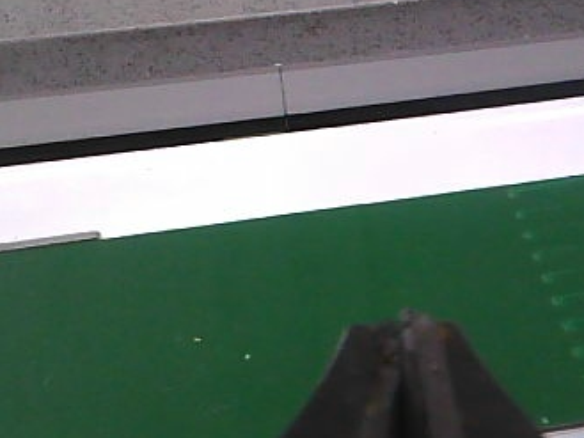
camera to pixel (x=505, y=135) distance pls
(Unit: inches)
23.2
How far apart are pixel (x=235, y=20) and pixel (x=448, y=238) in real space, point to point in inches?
8.7
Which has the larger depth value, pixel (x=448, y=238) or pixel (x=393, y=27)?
pixel (x=393, y=27)
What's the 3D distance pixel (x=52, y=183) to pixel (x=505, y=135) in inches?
12.1
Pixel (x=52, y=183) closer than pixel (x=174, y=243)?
no
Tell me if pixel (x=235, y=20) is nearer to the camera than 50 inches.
yes
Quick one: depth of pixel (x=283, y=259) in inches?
16.7
